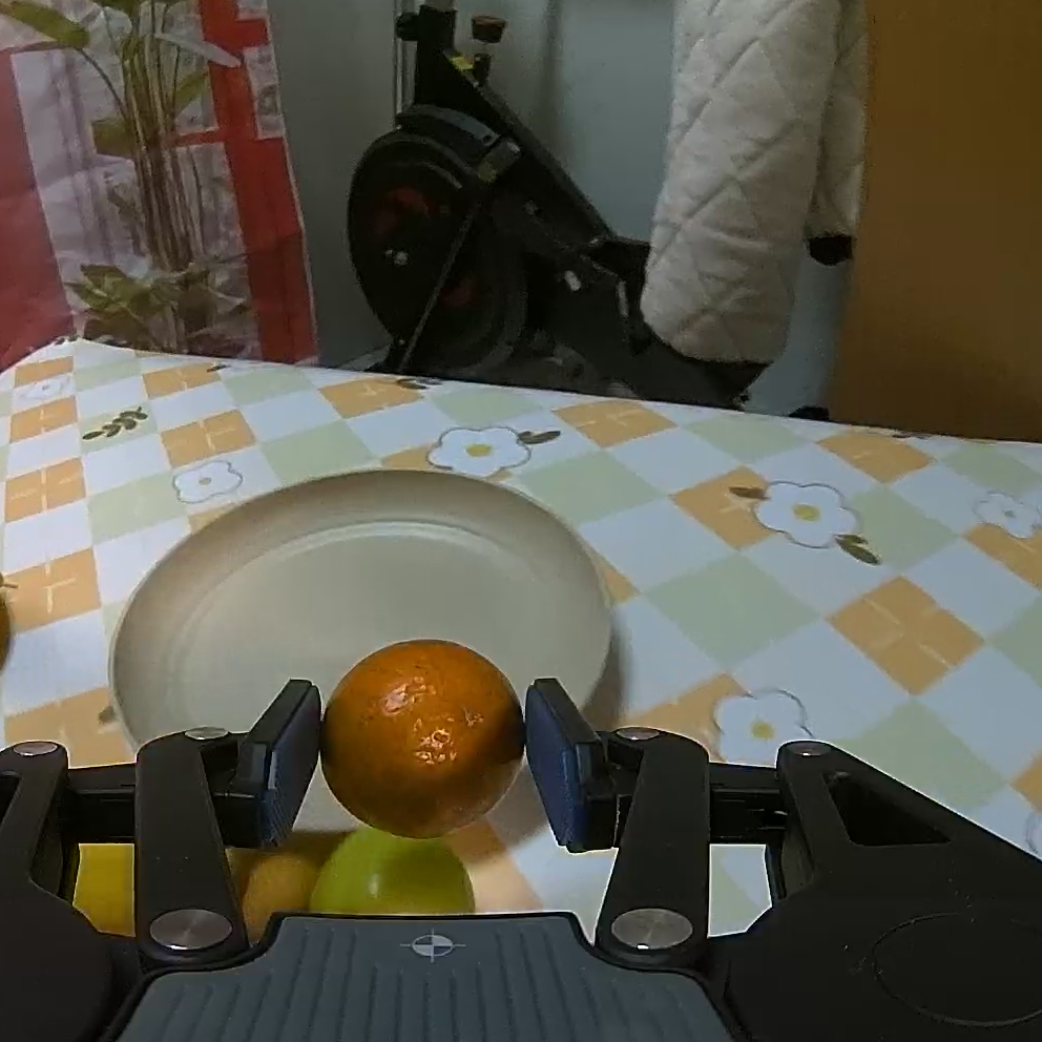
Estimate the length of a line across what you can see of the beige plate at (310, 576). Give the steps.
True size: about 20.0 cm
Opposite edges: (122, 618), (600, 577)
Size in pixels = sqrt((600 - 122)^2 + (618 - 577)^2) = 480 px
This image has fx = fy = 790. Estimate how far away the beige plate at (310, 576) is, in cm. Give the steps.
Distance from the camera = focal length * true size / size in pixels = 790 * 20.0 / 480 = 32.9 cm
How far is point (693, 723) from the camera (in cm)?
27.2
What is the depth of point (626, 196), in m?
1.327
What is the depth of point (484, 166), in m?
1.129
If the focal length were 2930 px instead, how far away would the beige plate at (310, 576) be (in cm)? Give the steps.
Distance from the camera = focal length * true size / size in pixels = 2930 * 20.0 / 480 = 122.1 cm
